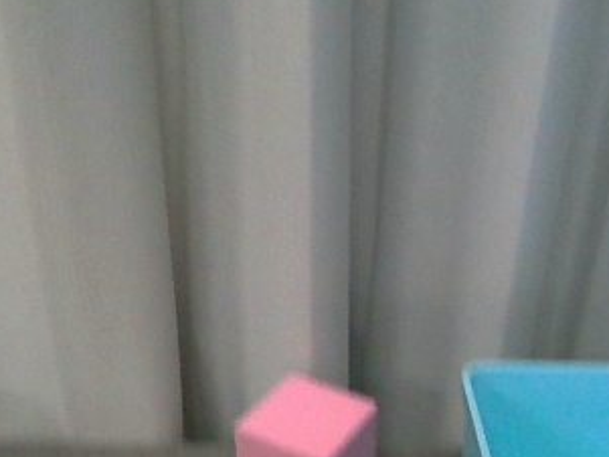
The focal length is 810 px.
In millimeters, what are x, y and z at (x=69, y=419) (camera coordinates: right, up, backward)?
(-158, -128, -526)

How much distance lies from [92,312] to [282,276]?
118 mm

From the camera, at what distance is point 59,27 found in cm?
41.4

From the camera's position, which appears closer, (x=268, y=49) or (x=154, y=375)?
(x=268, y=49)

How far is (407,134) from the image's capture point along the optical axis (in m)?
0.475

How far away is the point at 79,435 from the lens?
530 mm

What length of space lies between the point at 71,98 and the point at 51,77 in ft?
0.046

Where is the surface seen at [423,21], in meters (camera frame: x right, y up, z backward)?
(0.064, 0.111, -0.454)

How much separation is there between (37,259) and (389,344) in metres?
0.228

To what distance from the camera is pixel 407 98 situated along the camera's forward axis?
1.532 ft

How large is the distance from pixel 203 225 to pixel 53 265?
0.093m

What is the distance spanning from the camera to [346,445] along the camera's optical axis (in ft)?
1.461

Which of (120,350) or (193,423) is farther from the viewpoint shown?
(193,423)

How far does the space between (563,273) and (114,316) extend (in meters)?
0.279

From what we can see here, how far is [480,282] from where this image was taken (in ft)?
1.653

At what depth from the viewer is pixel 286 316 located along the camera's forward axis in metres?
0.497

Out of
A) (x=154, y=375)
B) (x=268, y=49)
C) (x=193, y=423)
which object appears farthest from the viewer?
(x=193, y=423)

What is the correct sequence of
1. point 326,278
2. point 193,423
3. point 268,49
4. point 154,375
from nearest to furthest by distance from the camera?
point 268,49 < point 326,278 < point 154,375 < point 193,423

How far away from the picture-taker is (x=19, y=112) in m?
0.442

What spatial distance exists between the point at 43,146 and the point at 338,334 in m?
0.203

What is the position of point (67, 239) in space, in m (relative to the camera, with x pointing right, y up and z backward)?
(-0.138, -0.007, -0.469)

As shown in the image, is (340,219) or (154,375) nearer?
(340,219)

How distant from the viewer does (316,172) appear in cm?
45.0
